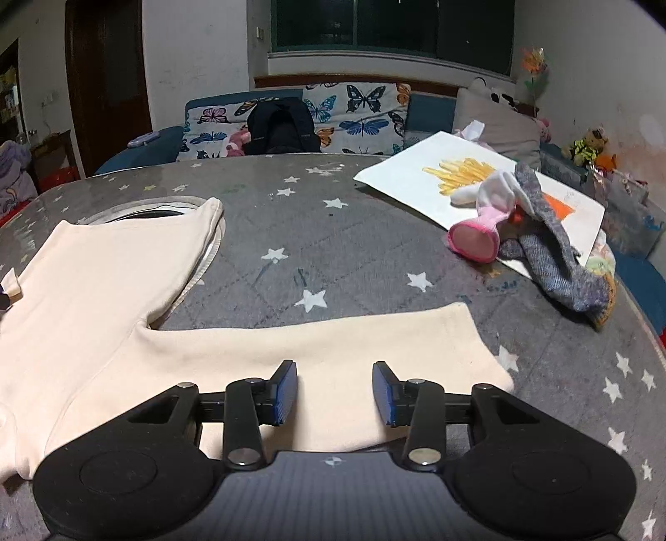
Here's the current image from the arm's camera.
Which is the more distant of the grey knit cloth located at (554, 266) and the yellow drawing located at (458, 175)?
The yellow drawing

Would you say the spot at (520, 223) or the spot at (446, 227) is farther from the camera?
The spot at (446, 227)

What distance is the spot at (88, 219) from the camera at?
35.4 centimetres

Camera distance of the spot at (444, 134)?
42.5 centimetres

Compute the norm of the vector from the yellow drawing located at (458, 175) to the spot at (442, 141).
10.6 centimetres

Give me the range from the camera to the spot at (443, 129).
156.4 centimetres

